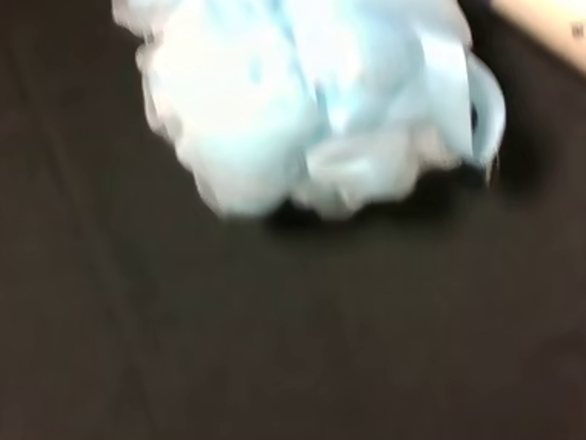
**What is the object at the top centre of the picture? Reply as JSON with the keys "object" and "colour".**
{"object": "ruffled, puffy item that looks like a bath pouf", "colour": "pale blue"}

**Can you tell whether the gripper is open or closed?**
No, the gripper's jaws aren't clearly visible.

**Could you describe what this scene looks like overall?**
A pale blue, puffy, ruffled item with a loop at its side lies on a dark surface near the top of a blurry picture. Part of a beige object shows in the upper right corner, and the rest of the dark surface looks empty.

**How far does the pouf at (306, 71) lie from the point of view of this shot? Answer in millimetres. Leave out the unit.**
364

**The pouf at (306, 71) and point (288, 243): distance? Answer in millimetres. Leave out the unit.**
105

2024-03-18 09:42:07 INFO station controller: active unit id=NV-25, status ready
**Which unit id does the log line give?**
NV-25

